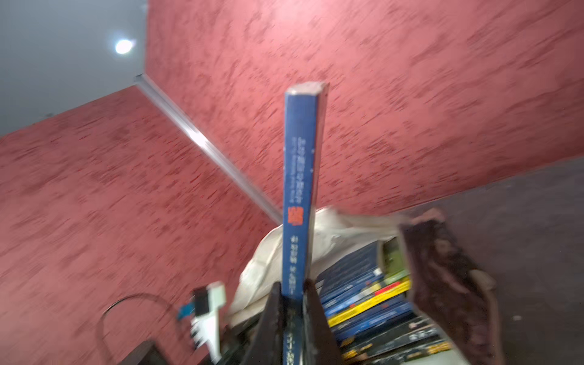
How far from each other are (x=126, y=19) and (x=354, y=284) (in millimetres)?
890

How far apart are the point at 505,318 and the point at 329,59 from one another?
1.782ft

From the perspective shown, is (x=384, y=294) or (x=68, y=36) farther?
(x=68, y=36)

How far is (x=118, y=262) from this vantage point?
1.953 ft

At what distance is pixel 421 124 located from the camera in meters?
0.480

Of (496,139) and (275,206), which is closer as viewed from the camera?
(496,139)

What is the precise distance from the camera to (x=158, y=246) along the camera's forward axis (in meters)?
0.666

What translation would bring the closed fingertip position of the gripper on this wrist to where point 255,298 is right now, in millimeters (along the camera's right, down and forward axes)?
(-57, 140, 254)

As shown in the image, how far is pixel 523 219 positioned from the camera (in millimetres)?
379

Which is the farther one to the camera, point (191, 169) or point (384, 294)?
point (191, 169)

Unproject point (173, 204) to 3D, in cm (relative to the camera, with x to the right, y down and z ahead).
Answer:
(-41.3, 8.5, 73.6)

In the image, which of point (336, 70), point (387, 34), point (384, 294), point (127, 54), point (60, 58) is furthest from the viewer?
point (127, 54)

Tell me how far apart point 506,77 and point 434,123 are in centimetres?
12.7

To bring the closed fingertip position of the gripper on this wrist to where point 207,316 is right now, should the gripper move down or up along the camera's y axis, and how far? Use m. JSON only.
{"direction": "down", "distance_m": 0.136}

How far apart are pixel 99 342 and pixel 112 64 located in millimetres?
764

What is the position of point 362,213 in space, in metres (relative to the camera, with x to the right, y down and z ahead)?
(0.267, 0.115, 0.736)

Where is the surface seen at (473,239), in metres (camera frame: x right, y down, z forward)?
(0.380, 0.117, 0.419)

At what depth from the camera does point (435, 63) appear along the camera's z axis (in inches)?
15.88

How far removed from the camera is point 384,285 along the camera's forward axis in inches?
13.31

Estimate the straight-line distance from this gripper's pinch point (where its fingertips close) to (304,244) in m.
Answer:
0.037

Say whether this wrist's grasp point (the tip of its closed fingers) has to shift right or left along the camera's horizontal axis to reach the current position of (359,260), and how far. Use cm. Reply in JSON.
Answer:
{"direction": "right", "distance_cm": 14.6}

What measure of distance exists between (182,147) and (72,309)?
0.542m

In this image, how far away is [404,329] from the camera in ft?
1.016

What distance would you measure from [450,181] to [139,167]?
960mm

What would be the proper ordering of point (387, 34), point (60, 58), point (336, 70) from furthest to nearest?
point (60, 58) → point (336, 70) → point (387, 34)

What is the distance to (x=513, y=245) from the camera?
36.3cm

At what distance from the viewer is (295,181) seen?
0.064 metres
